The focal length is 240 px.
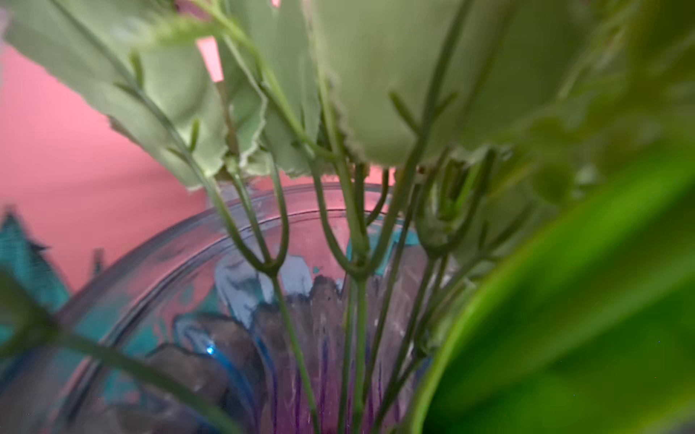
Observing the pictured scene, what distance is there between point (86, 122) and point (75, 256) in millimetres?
114

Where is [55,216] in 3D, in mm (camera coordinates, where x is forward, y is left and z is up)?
(206, 243, -5)

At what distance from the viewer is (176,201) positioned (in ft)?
0.813

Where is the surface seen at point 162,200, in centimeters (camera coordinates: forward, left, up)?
(24.1, 17.7, 0.9)

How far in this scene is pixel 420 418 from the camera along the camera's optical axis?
0.195 ft

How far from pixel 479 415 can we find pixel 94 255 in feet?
1.034

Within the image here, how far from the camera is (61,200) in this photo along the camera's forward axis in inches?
8.06

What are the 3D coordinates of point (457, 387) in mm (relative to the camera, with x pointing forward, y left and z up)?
(44, -21, -30)

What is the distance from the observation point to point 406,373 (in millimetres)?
103

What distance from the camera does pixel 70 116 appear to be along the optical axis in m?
0.192

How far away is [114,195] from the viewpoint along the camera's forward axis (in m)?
0.221

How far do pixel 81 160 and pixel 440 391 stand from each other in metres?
0.292

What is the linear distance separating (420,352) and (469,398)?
0.049 metres

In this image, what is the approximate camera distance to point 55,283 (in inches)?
8.64

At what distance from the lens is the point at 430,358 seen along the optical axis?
0.090 metres

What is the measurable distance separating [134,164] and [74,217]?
0.064 meters

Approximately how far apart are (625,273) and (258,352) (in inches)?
8.05

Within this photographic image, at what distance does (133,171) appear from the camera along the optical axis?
8.76 inches
